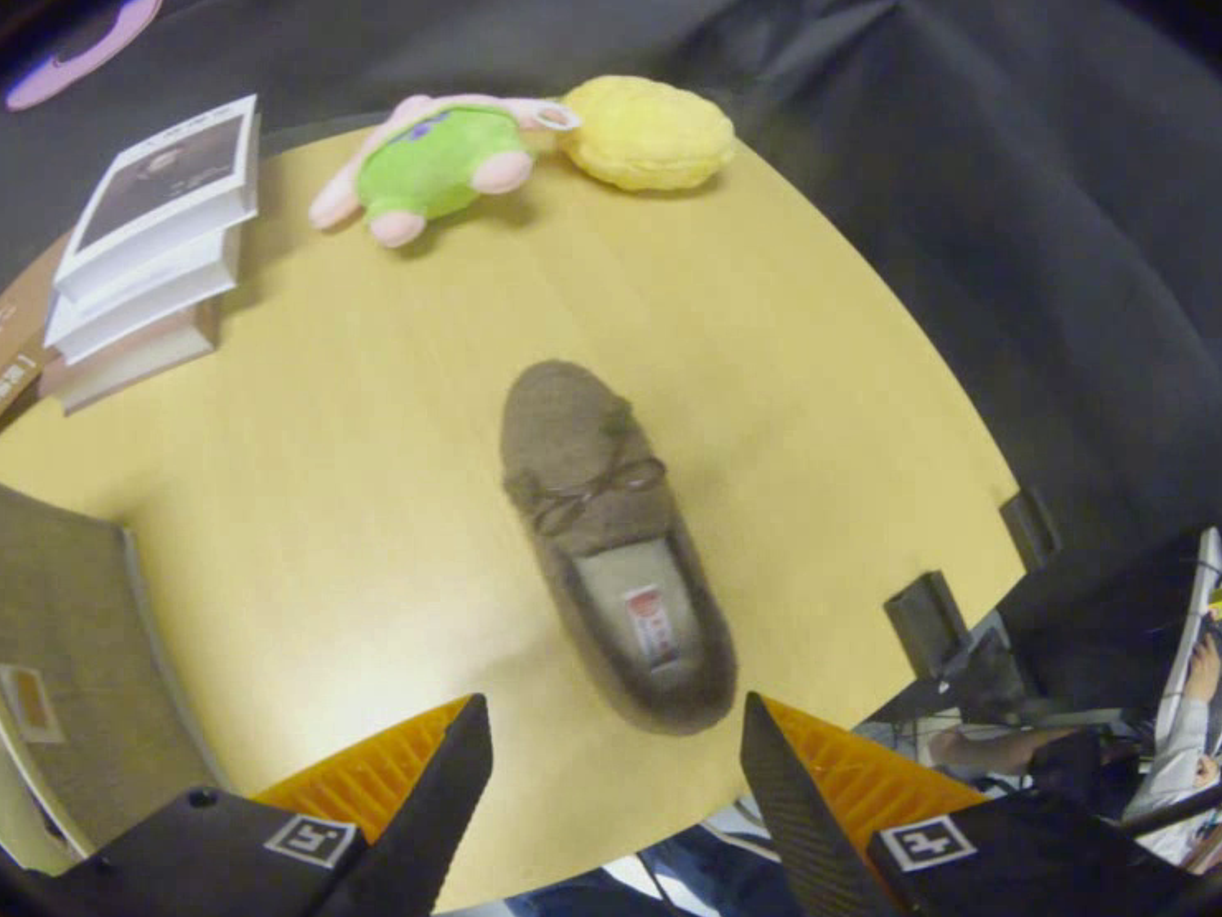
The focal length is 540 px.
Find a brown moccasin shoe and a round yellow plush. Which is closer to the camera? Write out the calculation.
Brown moccasin shoe: pixel (611, 541), depth ≈ 24.6 cm
Round yellow plush: pixel (647, 134), depth ≈ 35.6 cm
Compare the depths: 24.6 < 35.6
Answer: brown moccasin shoe
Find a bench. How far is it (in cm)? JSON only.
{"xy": [347, 465], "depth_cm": 30.5}
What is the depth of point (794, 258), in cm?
43.1
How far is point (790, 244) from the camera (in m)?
0.436
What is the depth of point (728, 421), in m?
0.363
